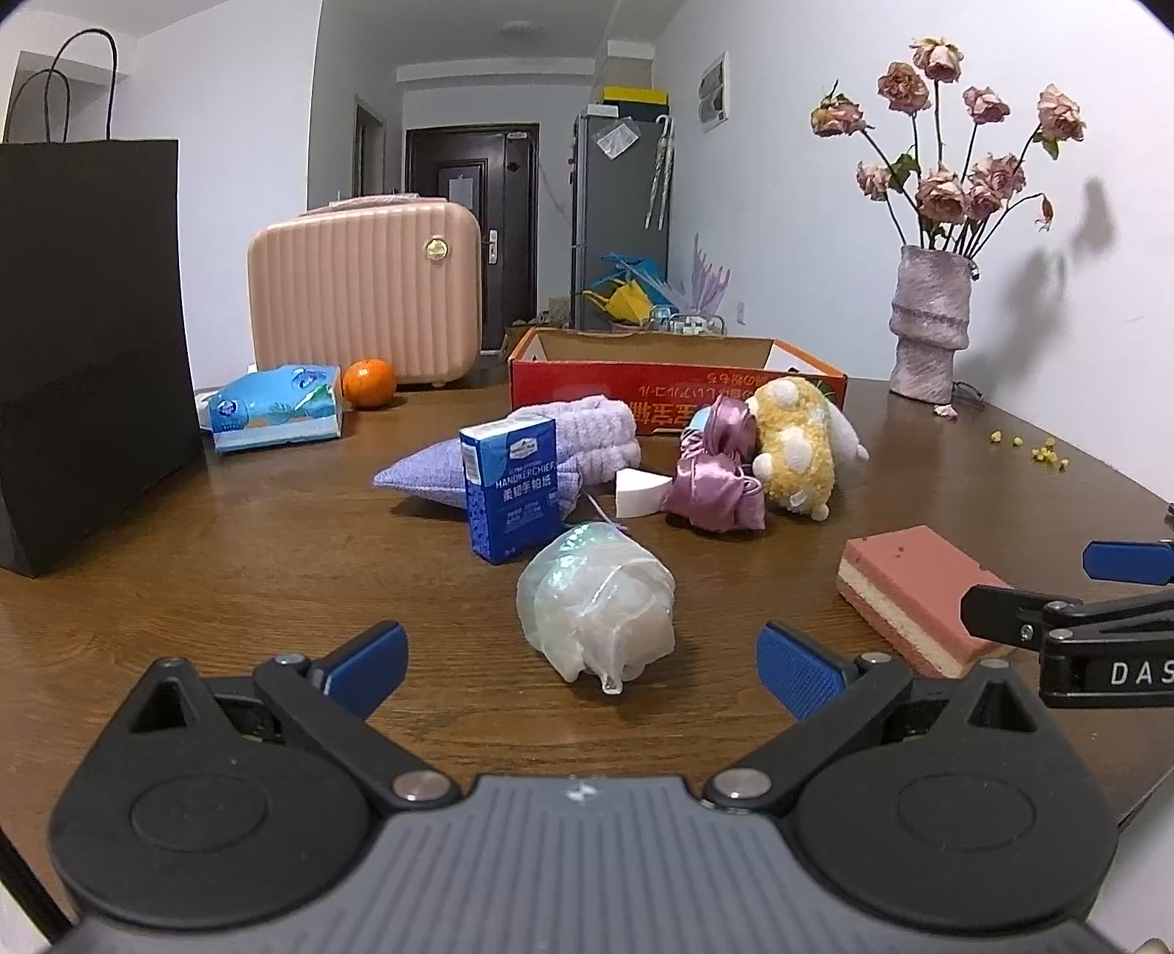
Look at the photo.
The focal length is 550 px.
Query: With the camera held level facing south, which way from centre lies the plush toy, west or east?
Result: West
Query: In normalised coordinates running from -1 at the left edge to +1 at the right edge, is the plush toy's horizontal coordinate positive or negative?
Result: Positive
